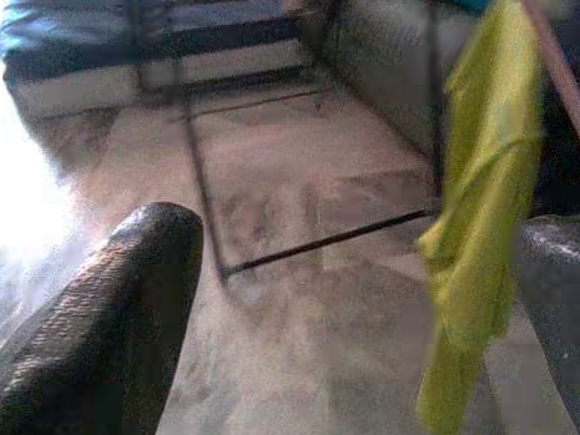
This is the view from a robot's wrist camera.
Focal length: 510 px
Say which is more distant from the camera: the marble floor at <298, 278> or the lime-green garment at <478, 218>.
marble floor
